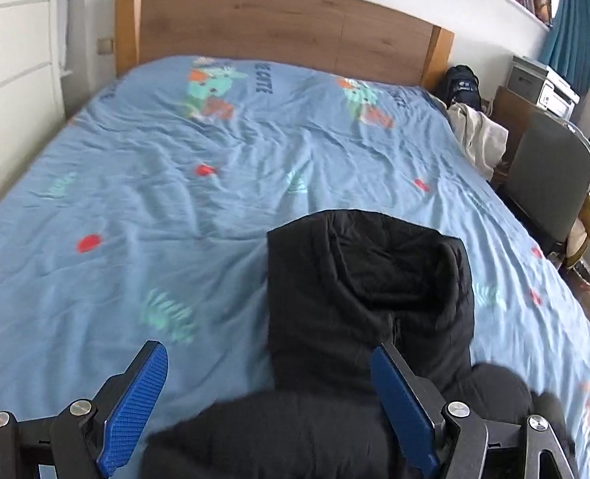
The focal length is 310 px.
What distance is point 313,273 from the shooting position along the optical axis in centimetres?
32.8

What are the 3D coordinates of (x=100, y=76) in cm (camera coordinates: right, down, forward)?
(-93.1, -83.9, 114.8)

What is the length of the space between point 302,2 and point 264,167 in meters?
0.95

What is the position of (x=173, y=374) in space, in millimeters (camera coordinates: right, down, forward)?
(-133, 149, 299)

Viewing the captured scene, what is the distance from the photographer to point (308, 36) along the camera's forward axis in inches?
45.14

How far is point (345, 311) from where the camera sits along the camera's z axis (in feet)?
1.02

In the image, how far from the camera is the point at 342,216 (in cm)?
49.6

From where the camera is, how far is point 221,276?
410mm

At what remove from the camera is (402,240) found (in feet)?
1.54

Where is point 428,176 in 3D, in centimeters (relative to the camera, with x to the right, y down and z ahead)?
(38.0, -18.2, 80.8)

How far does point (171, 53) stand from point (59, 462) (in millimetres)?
1461

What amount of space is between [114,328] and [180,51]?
4.125ft

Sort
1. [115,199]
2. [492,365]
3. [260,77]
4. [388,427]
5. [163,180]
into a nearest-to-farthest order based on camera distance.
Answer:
1. [388,427]
2. [492,365]
3. [115,199]
4. [163,180]
5. [260,77]

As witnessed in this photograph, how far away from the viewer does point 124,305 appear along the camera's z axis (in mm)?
348

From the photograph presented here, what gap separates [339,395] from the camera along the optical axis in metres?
0.28

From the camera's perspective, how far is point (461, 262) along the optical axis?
1.203 ft

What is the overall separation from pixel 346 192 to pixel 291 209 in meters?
0.15

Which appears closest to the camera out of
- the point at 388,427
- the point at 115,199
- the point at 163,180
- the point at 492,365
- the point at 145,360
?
the point at 145,360

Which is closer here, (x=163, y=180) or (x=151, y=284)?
(x=151, y=284)

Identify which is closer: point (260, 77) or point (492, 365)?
point (492, 365)

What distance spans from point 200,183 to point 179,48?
3.105 feet

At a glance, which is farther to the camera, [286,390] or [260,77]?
[260,77]

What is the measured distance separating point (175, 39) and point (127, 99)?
46.7 centimetres
